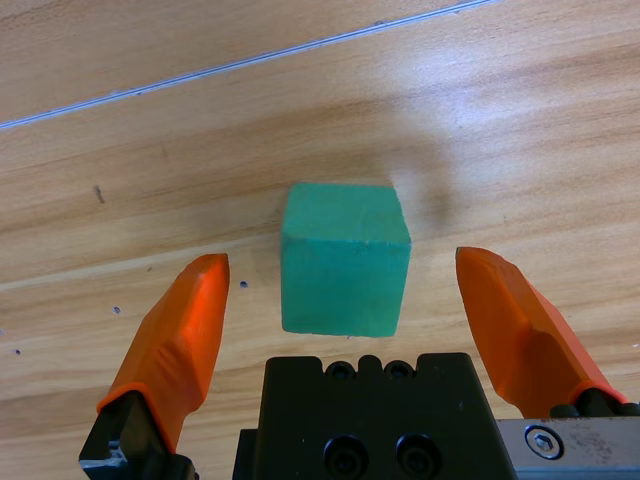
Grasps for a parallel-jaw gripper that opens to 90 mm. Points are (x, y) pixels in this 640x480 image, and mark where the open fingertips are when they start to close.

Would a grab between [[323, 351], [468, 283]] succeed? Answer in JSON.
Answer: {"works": false, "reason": "misses"}

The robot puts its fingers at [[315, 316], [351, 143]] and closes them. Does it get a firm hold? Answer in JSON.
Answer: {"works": true}

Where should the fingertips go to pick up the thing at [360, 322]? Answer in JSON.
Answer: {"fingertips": [[258, 236], [421, 248]]}

